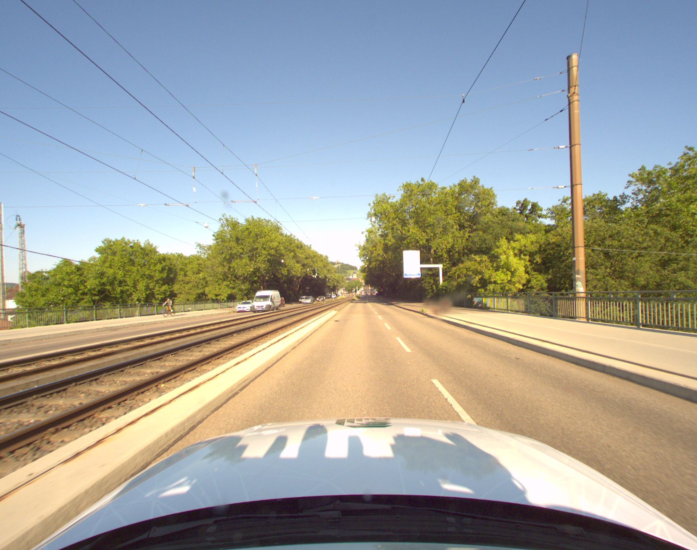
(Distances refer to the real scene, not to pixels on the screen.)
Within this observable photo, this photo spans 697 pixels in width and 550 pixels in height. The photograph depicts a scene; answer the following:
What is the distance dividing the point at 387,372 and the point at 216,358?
13.6ft

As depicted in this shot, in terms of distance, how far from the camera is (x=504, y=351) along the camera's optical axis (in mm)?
8717

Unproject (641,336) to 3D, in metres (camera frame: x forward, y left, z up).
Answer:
(8.97, -8.11, -1.67)

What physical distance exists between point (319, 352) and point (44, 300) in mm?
31116

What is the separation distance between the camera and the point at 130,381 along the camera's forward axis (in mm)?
6137

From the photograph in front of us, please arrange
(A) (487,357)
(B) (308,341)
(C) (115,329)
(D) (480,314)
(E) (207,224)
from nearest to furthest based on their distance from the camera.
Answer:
(A) (487,357), (B) (308,341), (D) (480,314), (C) (115,329), (E) (207,224)

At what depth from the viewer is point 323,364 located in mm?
7356

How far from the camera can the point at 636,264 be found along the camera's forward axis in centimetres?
1890

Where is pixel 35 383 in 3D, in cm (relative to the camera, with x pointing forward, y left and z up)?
(585, 533, -184)

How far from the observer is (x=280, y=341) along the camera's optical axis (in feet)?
33.6

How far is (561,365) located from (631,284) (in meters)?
18.5

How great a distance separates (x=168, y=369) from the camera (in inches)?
280

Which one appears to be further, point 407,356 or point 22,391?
point 407,356

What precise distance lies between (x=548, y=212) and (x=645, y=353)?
1173 inches

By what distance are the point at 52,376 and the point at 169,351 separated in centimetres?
273

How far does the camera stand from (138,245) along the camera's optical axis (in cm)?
7274

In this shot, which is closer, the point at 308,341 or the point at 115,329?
the point at 308,341

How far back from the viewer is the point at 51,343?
50.7 feet

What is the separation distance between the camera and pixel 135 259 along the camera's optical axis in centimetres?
7239

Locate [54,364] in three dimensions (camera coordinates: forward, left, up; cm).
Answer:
(729, 626, -190)

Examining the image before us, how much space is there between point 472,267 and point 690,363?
2477 centimetres

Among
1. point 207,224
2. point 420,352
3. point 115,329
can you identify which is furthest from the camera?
point 207,224

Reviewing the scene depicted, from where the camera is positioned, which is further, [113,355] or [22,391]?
[113,355]
